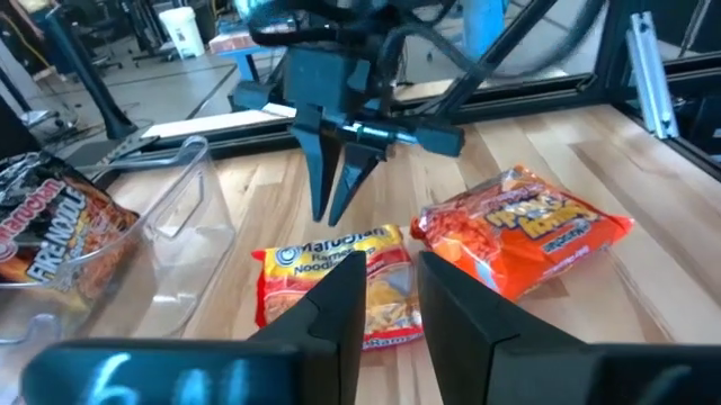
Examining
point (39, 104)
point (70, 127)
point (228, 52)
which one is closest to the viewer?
point (228, 52)

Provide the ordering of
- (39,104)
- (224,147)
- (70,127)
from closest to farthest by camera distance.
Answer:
(224,147)
(70,127)
(39,104)

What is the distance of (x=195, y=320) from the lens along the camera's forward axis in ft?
1.032

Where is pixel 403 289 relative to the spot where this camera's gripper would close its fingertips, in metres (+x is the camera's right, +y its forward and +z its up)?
(0.019, 0.153, -0.041)

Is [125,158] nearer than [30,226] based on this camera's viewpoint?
No

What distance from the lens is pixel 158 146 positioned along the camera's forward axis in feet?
1.985

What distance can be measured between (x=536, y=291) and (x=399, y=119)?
0.555 ft

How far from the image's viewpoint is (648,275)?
0.904 ft

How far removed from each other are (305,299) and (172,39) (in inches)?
234.04

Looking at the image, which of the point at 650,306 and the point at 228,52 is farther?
the point at 228,52

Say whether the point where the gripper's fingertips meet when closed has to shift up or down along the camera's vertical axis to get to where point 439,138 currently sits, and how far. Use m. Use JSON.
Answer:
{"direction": "up", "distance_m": 0.065}

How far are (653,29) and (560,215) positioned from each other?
0.317 m

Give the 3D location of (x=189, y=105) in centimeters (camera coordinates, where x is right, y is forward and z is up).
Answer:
(-169.1, 354.3, 98.3)

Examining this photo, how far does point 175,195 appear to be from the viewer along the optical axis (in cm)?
29.5

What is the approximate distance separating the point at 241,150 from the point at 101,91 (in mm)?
3546

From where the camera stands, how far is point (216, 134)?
597 mm

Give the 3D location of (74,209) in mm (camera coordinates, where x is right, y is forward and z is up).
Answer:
(-285, 357, -4)

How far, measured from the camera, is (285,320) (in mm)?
64

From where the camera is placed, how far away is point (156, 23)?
5.008 m

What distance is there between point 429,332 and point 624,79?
21.38 inches

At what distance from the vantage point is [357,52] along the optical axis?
8.97 inches

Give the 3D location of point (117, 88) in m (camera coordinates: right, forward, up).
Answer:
(-3.015, 4.440, 1.445)

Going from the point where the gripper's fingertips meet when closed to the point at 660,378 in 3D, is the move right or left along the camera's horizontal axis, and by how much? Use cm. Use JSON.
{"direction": "right", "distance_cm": 2.0}

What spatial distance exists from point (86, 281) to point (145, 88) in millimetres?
4799

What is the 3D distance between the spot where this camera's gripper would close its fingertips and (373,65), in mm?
154

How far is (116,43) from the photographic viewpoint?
5055 mm

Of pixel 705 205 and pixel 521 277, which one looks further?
pixel 705 205
